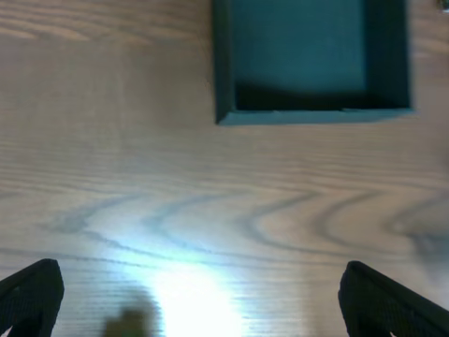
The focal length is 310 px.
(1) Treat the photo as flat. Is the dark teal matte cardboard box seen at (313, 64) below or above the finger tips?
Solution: Above.
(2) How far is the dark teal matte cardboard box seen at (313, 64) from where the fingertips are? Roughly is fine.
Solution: Roughly 36 centimeters.
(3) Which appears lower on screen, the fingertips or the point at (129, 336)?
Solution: The point at (129, 336).
